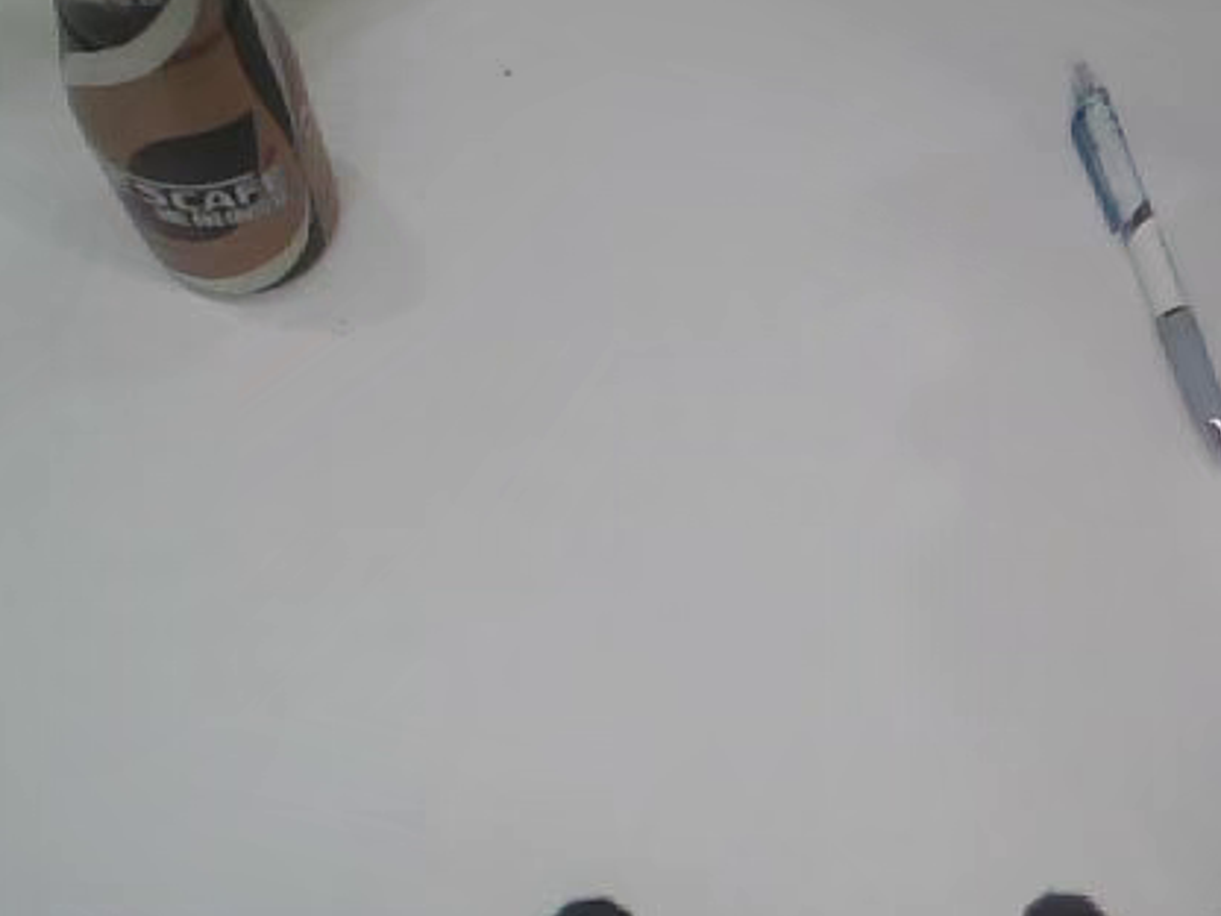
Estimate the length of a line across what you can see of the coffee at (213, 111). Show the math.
Real size ~ 5.4 cm
Endpoints: (91, 149), (304, 83)
Size in pixels = sqrt((304 - 91)**2 + (149 - 83)**2) = 223 px
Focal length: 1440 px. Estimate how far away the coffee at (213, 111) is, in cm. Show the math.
Depth = focal length * real size / size in pixels = 1440 * 5.4 / 223 = 34.9 cm
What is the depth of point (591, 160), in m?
0.461
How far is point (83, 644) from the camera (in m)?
0.402
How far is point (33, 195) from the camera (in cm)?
43.0
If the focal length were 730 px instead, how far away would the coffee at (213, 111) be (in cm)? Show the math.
Depth = focal length * real size / size in pixels = 730 * 5.4 / 223 = 17.7 cm
